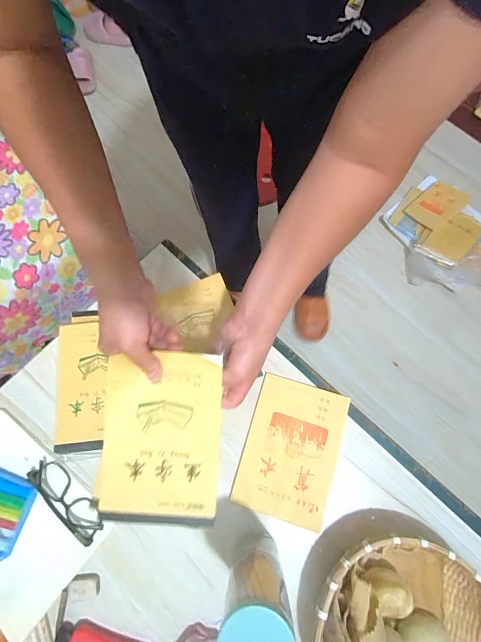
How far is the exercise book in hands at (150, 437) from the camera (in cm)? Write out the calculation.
Opposite edges: (157, 351), (157, 520)
Real size: about 18.7 cm
Apparent size = 520 - 351 = 169 px
Focal length: about 330 px
Distance from the camera = focal length * real size / apparent size = 330 * 18.7 / 169 = 36.5 cm
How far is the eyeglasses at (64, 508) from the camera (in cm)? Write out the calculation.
Opposite edges: (32, 468), (93, 541)
Real size: about 13.5 cm
Apparent size = sqrt((93 - 32)^2 + (541 - 468)^2) = 95 px
Distance from the camera = focal length * real size / apparent size = 330 * 13.5 / 95 = 46.9 cm
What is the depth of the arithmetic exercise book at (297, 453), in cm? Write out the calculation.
Opposite edges: (310, 385), (273, 517)
Real size: about 20.0 cm
Apparent size = sqrt((310 - 273)^2 + (517 - 385)^2) = 137 px
Distance from the camera = focal length * real size / apparent size = 330 * 20.0 / 137 = 48.2 cm
